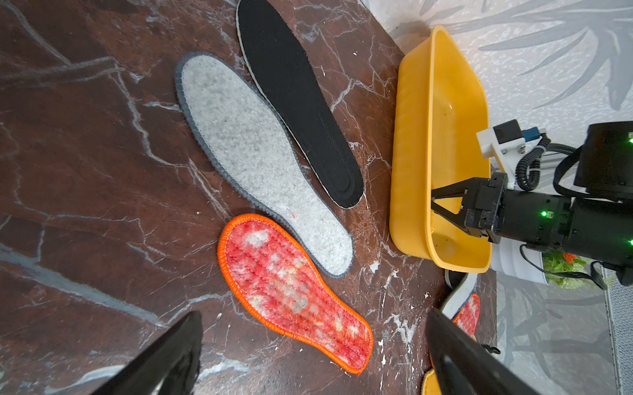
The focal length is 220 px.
How far is the black insole located at [280, 67] displaced sideways from the gripper fingers?
Answer: left: 37 millimeters
Is the light grey felt insole located at [238, 130] on the left or right of the gripper as seen in the photo?
Answer: left
What's the depth to the black insole located at [280, 67]?
Answer: 237 millimeters
